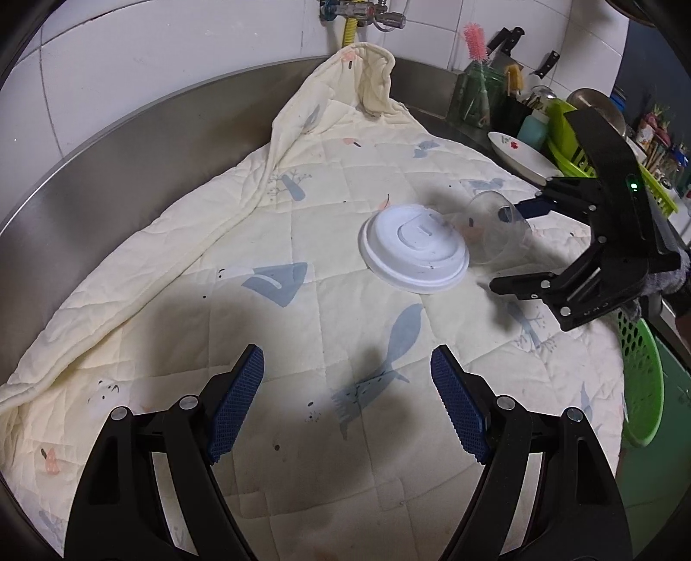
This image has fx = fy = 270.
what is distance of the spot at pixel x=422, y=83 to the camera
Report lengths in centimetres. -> about 47.0 cm
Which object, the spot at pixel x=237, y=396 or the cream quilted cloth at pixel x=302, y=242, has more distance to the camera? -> the cream quilted cloth at pixel x=302, y=242
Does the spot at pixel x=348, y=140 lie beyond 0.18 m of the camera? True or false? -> true
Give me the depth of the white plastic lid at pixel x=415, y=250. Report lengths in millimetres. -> about 195 mm
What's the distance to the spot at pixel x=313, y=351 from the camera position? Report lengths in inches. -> about 6.2 in
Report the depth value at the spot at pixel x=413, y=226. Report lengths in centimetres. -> about 20.9 cm
